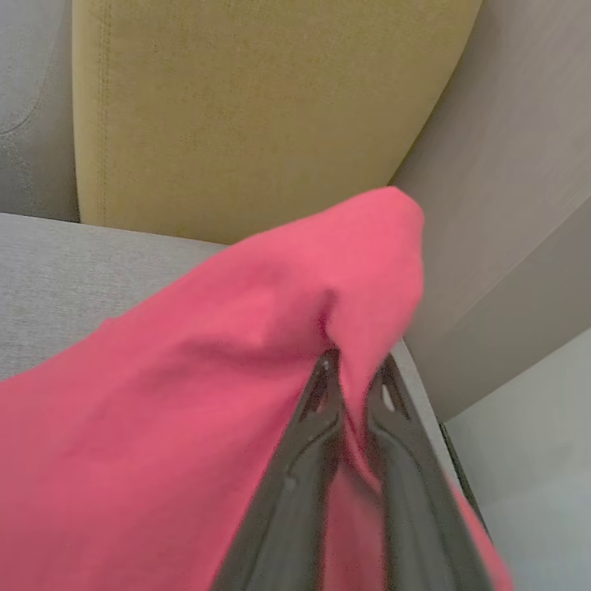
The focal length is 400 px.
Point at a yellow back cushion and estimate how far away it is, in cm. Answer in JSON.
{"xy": [235, 107], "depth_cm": 31.9}
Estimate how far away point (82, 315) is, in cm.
25.4
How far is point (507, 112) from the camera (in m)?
0.339
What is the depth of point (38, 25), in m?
0.456
